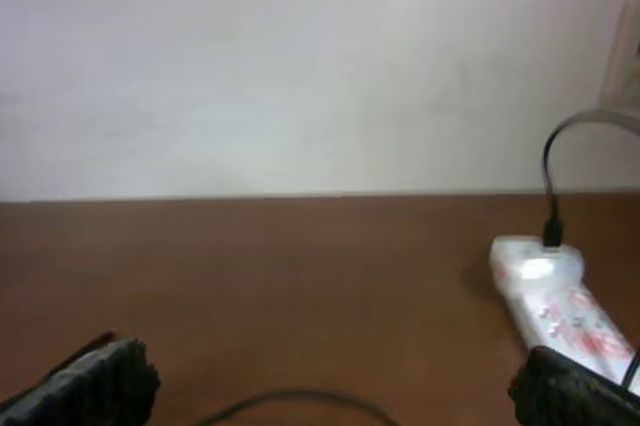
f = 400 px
gap fingertips the socket ... 31 centimeters
